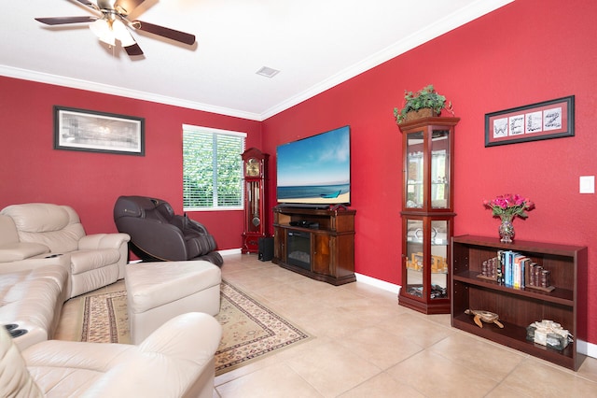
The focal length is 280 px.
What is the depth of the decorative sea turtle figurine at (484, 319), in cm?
227.1
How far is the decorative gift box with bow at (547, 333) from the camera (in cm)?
192.8
